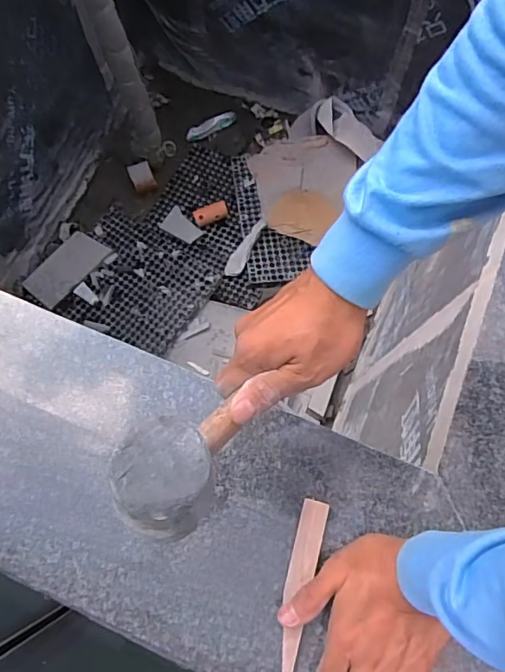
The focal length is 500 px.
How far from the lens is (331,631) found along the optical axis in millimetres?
383

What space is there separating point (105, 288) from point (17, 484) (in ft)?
4.182

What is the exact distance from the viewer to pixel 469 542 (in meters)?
0.326

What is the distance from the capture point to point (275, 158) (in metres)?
1.769

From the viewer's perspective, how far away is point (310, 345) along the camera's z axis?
0.323 metres

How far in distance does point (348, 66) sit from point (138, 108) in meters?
0.665

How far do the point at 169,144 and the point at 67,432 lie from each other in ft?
5.344

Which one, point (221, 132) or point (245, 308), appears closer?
point (245, 308)

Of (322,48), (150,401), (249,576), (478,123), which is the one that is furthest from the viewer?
(322,48)

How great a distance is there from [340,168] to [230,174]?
0.388 metres

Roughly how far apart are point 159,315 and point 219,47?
2.996 ft

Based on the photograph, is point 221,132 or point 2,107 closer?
point 2,107

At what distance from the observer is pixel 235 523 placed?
0.435m

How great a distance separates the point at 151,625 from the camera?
1.358 ft

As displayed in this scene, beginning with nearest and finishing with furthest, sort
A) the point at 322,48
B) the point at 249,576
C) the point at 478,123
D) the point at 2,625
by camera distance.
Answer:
the point at 478,123, the point at 249,576, the point at 2,625, the point at 322,48

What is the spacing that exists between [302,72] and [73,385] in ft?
5.000

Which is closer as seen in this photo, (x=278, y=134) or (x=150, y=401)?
(x=150, y=401)

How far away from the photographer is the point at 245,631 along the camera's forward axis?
0.412 meters

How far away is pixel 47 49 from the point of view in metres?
1.431

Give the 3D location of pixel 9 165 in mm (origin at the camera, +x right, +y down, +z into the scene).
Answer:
(-700, -493, 1448)

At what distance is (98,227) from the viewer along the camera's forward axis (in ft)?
5.798

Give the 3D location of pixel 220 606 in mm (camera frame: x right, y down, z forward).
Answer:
(-27, 225, 417)

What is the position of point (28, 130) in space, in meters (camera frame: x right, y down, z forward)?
(-0.655, -0.601, 1.470)
